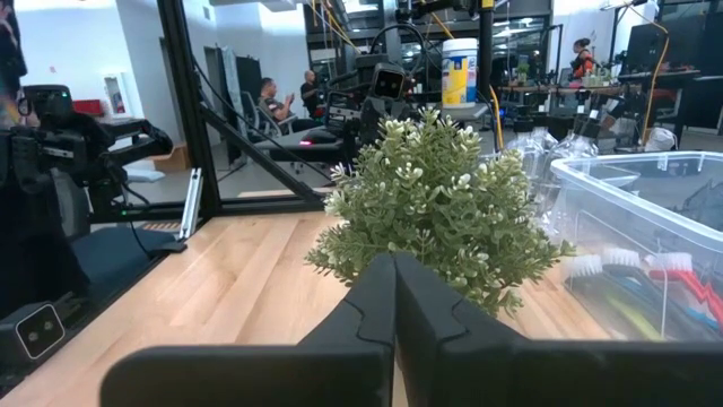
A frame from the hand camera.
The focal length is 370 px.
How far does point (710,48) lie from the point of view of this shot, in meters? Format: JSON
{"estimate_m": 3.94}
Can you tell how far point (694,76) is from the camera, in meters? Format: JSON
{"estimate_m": 3.91}
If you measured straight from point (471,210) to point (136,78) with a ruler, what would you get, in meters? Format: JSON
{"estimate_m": 5.99}
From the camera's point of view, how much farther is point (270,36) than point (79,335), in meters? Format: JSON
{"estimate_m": 5.08}
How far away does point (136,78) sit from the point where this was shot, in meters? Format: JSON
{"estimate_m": 5.01}
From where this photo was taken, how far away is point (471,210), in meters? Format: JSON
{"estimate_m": 0.22}
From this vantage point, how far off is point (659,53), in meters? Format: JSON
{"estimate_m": 4.18}
